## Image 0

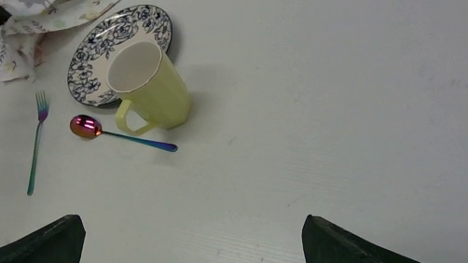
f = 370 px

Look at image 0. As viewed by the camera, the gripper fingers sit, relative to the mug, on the right.
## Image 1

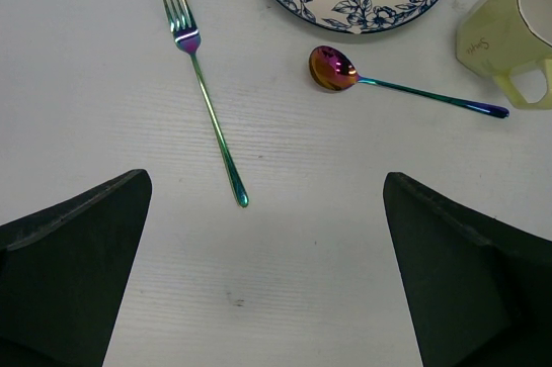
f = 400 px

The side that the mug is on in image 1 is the right.
